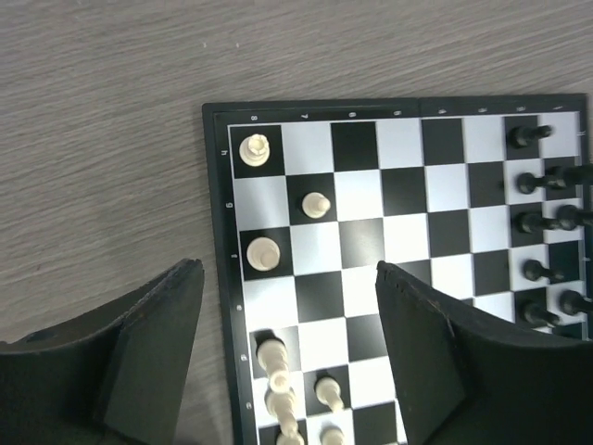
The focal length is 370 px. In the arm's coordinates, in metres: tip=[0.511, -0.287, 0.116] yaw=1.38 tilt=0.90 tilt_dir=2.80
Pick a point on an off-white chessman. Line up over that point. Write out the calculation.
Off-white chessman: pixel (272, 354)
Where the gripper would land: (267, 256)
Gap right in the image: about 0.003 m
Gap up in the image: about -0.059 m
Image right, in the arm's axes = (cos(yaw), sin(yaw)) = (cos(1.38), sin(1.38)) = (0.190, 0.982)
Image up, in the arm's axes = (-sin(yaw), cos(yaw)) = (-0.982, 0.190)
Move = gap right * image right + gap up * image up = 0.003 * (0.190, 0.982) + (-0.059) * (-0.982, 0.190) = (0.059, -0.008) m
New position = tip + move = (0.511, -0.287) + (0.059, -0.008) = (0.570, -0.295) m
Distance to move = sqrt(0.059^2 + (-0.008)^2) = 0.060 m
Lined up before moving (within 0.02 m)? 0.060 >= 0.02, so no
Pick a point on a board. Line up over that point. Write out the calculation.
Board: pixel (417, 173)
Where the gripper would land: (267, 256)
Gap right in the image: about 0.102 m
Gap up in the image: about 0.053 m
Image right, in the arm's axes = (cos(yaw), sin(yaw)) = (cos(1.38), sin(1.38)) = (0.190, 0.982)
Image up, in the arm's axes = (-sin(yaw), cos(yaw)) = (-0.982, 0.190)
Move = gap right * image right + gap up * image up = 0.102 * (0.190, 0.982) + 0.053 * (-0.982, 0.190) = (-0.033, 0.110) m
New position = tip + move = (0.511, -0.287) + (-0.033, 0.110) = (0.478, -0.177) m
Distance to move = sqrt((-0.033)^2 + 0.110^2) = 0.115 m
Lined up before moving (within 0.02 m)? 0.115 >= 0.02, so no
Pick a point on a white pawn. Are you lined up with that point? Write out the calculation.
White pawn: pixel (328, 391)
Where the gripper would land: (267, 256)
Gap right in the image: about 0.039 m
Gap up in the image: about -0.087 m
Image right, in the arm's axes = (cos(yaw), sin(yaw)) = (cos(1.38), sin(1.38)) = (0.190, 0.982)
Image up, in the arm's axes = (-sin(yaw), cos(yaw)) = (-0.982, 0.190)
Move = gap right * image right + gap up * image up = 0.039 * (0.190, 0.982) + (-0.087) * (-0.982, 0.190) = (0.093, 0.022) m
New position = tip + move = (0.511, -0.287) + (0.093, 0.022) = (0.604, -0.265) m
Distance to move = sqrt(0.093^2 + 0.022^2) = 0.096 m
Lined up (within 0.02 m)? 0.096 >= 0.02, so no
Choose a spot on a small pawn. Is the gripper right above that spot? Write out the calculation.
Small pawn: pixel (573, 303)
Where the gripper would land: (267, 256)
Gap right in the image: about 0.229 m
Gap up in the image: about -0.039 m
Image right, in the arm's axes = (cos(yaw), sin(yaw)) = (cos(1.38), sin(1.38)) = (0.190, 0.982)
Image up, in the arm's axes = (-sin(yaw), cos(yaw)) = (-0.982, 0.190)
Move = gap right * image right + gap up * image up = 0.229 * (0.190, 0.982) + (-0.039) * (-0.982, 0.190) = (0.082, 0.217) m
New position = tip + move = (0.511, -0.287) + (0.082, 0.217) = (0.593, -0.070) m
Distance to move = sqrt(0.082^2 + 0.217^2) = 0.232 m
Lined up (within 0.02 m)? 0.232 >= 0.02, so no
